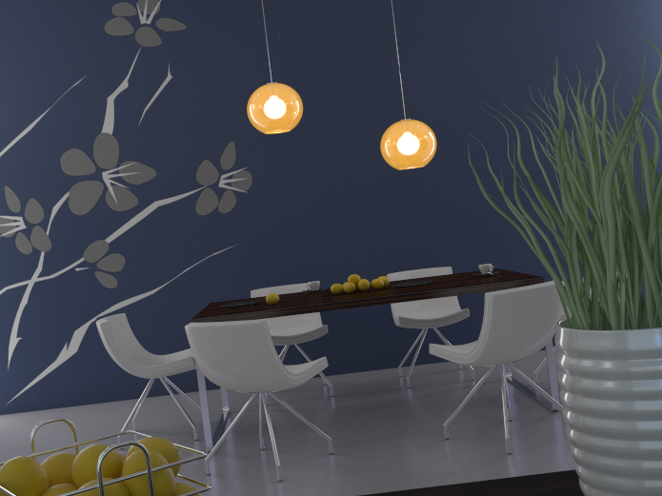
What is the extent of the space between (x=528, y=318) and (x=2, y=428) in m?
4.13

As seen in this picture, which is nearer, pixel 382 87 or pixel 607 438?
pixel 607 438

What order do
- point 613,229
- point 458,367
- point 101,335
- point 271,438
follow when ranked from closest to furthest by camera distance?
point 613,229 → point 271,438 → point 101,335 → point 458,367

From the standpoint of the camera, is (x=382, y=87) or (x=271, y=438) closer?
(x=271, y=438)

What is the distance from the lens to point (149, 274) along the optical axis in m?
6.87

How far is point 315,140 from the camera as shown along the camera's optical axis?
6904 millimetres

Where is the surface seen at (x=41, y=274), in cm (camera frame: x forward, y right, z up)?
(684, -237, -22)

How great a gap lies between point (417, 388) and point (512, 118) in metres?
2.43

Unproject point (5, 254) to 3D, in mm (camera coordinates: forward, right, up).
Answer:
(6818, -2663, -54)

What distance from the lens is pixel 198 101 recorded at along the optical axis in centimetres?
686

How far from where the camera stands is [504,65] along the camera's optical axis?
6.96m

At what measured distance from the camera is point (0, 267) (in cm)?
682

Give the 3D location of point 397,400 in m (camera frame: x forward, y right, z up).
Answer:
(5.72, 0.45, -1.03)

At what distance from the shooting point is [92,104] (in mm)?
6823

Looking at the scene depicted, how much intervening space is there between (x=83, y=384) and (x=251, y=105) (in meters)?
3.00

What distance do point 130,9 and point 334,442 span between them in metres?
4.02

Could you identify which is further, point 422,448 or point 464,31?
point 464,31

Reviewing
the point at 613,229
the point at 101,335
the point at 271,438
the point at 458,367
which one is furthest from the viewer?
the point at 458,367

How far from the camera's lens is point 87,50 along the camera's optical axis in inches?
268

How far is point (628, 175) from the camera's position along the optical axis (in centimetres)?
69

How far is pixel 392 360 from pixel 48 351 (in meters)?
2.83

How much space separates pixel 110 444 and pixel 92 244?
80.1 inches

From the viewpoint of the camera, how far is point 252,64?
6.87 metres
